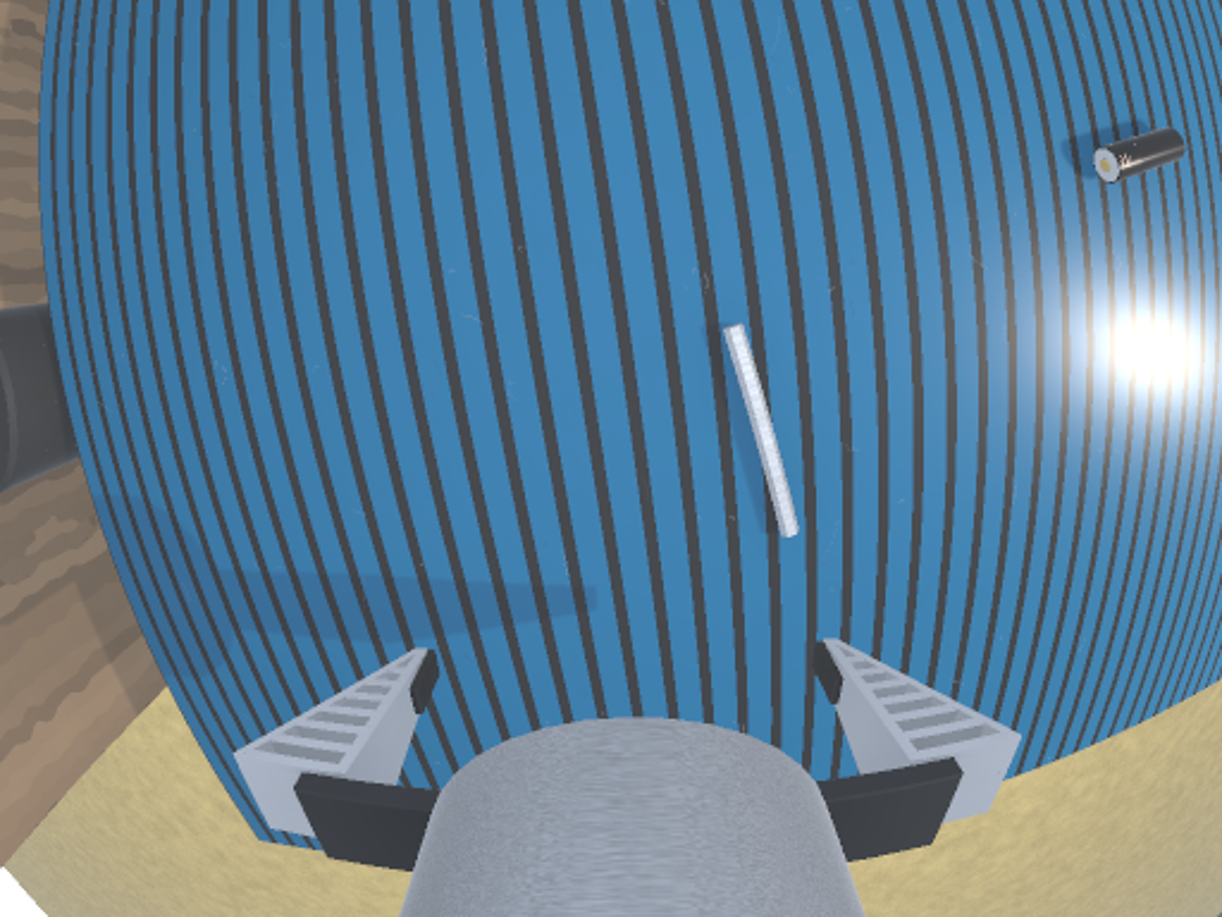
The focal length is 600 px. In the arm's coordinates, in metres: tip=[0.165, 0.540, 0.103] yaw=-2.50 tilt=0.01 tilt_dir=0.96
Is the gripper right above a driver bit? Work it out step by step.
Driver bit: at (762, 428)
Going straight down, the gripper lands at: (625, 587)
Error right in the image ~ 0.044 m
Error up in the image ~ 0.056 m
Image right, in the arm's axes = (cos(yaw), sin(yaw)) = (cos(-2.50), sin(-2.50)) = (-0.801, -0.598)
Image up, in the arm's axes = (-sin(yaw), cos(yaw)) = (0.598, -0.801)
Move = error right * image right + error up * image up = 0.044 * (-0.801, -0.598) + 0.056 * (0.598, -0.801) = (-0.002, -0.071) m
Target = tip + move = (0.165, 0.540) + (-0.002, -0.071) = (0.163, 0.469) m
Distance to move = sqrt((-0.002)**2 + (-0.071)**2) = 0.071 m
Lined up (within 0.02 m)? 0.071 >= 0.02, so no
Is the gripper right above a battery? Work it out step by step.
Battery: at (1137, 154)
Going straight down, the gripper lands at: (625, 587)
Error right in the image ~ 0.194 m
Error up in the image ~ 0.162 m
Image right, in the arm's axes = (cos(yaw), sin(yaw)) = (cos(-2.50), sin(-2.50)) = (-0.801, -0.598)
Image up, in the arm's axes = (-sin(yaw), cos(yaw)) = (0.598, -0.801)
Move = error right * image right + error up * image up = 0.194 * (-0.801, -0.598) + 0.162 * (0.598, -0.801) = (-0.059, -0.246) m
Target = tip + move = (0.165, 0.540) + (-0.059, -0.246) = (0.106, 0.294) m
Distance to move = sqrt((-0.059)**2 + (-0.246)**2) = 0.253 m
Lined up (within 0.02 m)? 0.253 >= 0.02, so no
